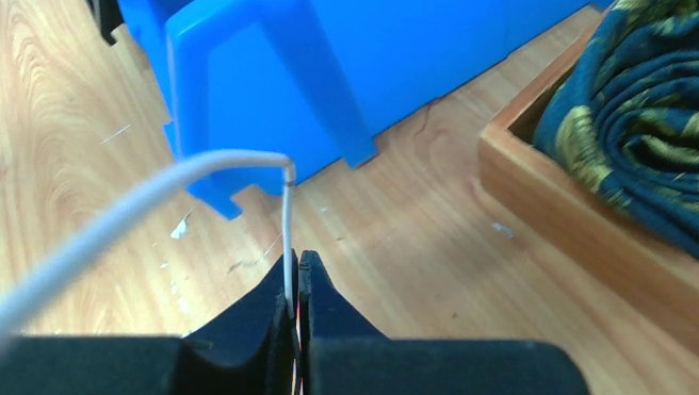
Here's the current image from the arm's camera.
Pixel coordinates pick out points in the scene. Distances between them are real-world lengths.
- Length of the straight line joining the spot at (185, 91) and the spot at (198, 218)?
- 11.3 cm
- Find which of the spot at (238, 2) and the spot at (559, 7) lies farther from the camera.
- the spot at (559, 7)
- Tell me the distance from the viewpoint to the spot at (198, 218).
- 23.9 cm
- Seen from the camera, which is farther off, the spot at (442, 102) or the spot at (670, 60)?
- the spot at (442, 102)
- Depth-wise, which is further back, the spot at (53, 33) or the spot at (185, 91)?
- the spot at (53, 33)
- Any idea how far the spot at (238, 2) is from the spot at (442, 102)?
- 12.6 cm
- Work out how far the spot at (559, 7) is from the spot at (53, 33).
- 36.6 cm
